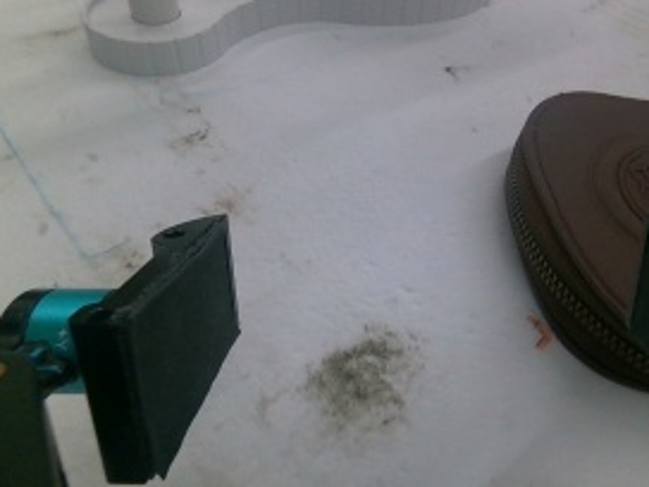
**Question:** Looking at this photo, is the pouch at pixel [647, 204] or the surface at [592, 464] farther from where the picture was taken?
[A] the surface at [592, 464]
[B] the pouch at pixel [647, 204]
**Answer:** [B]

